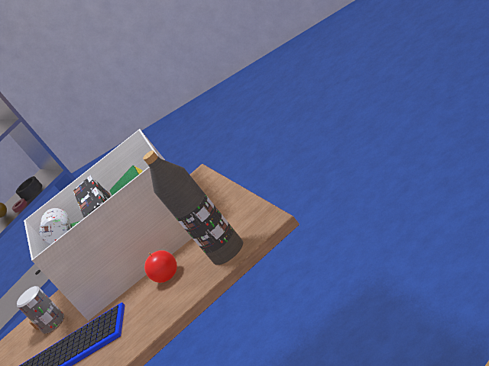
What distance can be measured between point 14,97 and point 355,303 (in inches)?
130.98

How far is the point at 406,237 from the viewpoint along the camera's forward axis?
3.549 meters

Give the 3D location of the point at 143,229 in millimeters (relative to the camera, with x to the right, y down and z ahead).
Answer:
(-252, 115, 2579)

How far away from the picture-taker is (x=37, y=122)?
6.199m

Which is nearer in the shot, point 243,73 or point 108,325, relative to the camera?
point 108,325

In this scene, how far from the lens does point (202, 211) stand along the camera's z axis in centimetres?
235.2

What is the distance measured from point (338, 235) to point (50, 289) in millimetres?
1867

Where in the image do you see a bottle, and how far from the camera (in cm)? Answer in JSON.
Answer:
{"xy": [193, 210], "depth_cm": 234.2}

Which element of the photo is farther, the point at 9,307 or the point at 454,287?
the point at 9,307

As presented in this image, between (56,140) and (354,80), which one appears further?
(56,140)

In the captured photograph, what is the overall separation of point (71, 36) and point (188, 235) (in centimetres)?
353.1

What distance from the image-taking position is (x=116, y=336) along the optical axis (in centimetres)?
243.7

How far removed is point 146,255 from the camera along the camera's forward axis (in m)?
2.601

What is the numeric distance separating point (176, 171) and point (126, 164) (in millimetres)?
531

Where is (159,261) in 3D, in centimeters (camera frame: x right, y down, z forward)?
(-20.4, 18.7, 247.6)

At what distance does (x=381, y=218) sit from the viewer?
147.49 inches

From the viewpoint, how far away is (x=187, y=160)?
17.562 feet

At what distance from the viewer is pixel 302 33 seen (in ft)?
19.008
